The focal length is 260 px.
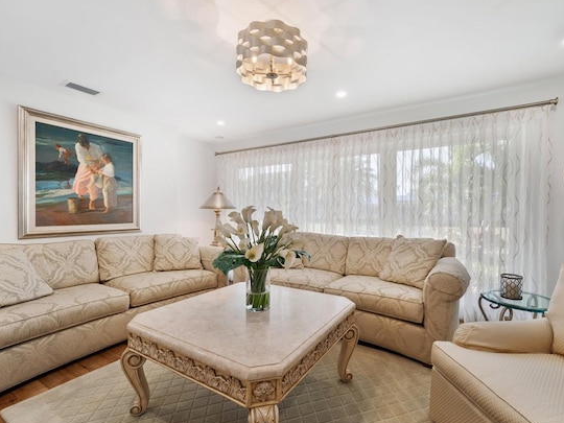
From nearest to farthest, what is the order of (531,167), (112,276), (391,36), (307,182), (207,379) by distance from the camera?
(207,379) → (391,36) → (531,167) → (112,276) → (307,182)

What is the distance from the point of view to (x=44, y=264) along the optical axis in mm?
2542

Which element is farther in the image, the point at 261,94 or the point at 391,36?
the point at 261,94

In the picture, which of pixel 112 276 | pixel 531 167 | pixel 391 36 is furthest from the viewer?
pixel 112 276

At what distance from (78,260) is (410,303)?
315cm

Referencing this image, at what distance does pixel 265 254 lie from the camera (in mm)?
1580

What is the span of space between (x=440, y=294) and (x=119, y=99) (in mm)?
3710

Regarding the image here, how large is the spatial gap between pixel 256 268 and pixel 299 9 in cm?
156

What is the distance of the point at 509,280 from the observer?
6.56 feet

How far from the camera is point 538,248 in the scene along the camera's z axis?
2335 millimetres

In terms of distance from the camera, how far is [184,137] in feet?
14.1

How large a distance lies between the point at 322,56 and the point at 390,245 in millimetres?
1975

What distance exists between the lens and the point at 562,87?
225 centimetres

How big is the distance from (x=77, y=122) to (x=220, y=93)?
165 centimetres

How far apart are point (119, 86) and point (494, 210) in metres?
3.93

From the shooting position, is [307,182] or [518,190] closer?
[518,190]

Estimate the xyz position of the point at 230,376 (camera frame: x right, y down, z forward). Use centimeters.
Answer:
(-21, 67, 110)

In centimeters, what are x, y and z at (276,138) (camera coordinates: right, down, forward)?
(-7, -115, 414)

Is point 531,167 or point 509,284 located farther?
point 531,167

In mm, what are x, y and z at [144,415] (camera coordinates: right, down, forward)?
(-787, 1180, 1594)

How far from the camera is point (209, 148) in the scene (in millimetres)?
4714

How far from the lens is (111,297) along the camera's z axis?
241 cm

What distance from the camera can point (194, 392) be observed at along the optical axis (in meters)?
1.78
